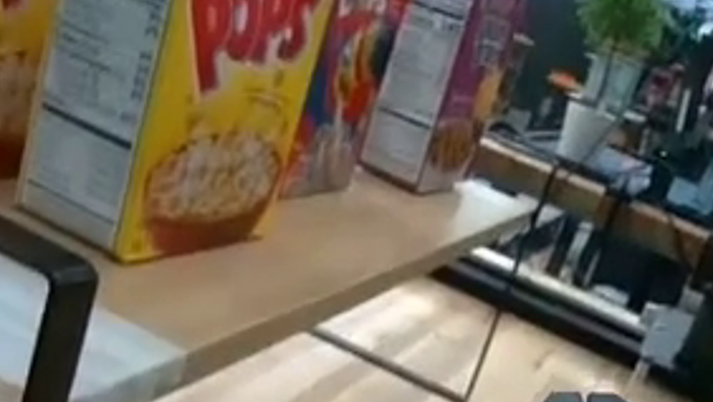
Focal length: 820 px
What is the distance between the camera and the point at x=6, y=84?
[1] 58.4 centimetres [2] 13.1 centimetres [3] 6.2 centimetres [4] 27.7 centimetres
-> [4] 27.7 centimetres
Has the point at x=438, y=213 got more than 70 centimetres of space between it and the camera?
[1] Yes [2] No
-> [2] No
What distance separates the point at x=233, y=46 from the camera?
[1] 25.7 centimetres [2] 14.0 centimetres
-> [1] 25.7 centimetres
